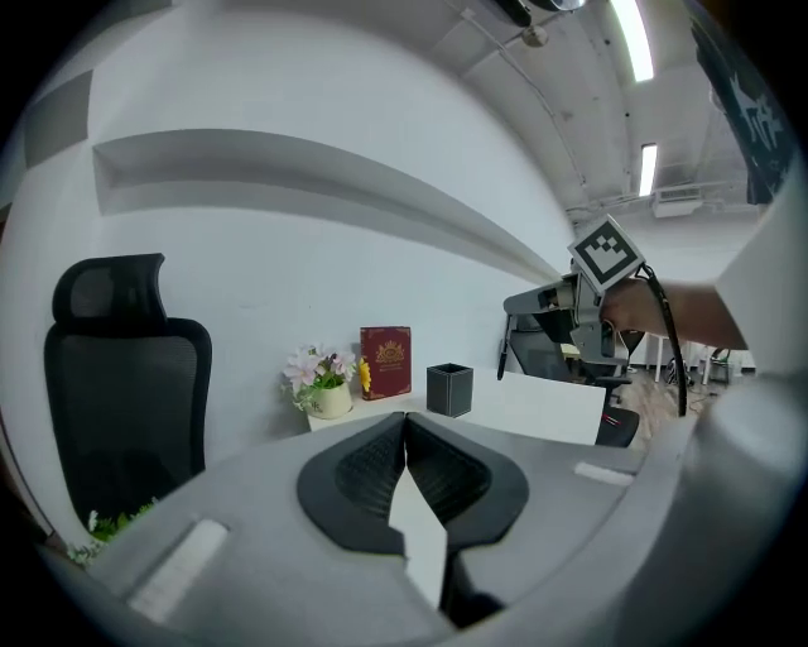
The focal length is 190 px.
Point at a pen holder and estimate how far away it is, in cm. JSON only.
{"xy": [448, 387], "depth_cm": 42.6}
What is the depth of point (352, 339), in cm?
61.1
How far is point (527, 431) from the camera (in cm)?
33.7
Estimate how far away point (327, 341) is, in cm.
56.4
